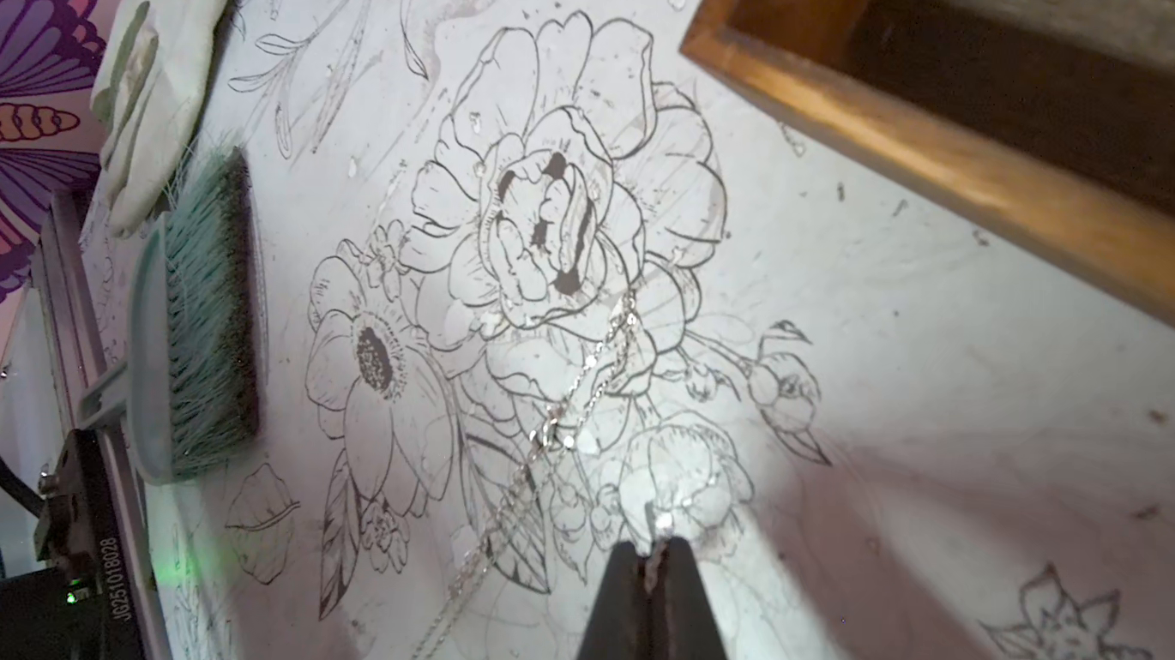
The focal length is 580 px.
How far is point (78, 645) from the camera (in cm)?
26.6
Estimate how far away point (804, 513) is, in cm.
10.8
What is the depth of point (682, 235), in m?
0.13
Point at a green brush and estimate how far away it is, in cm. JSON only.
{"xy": [178, 389], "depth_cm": 25.4}
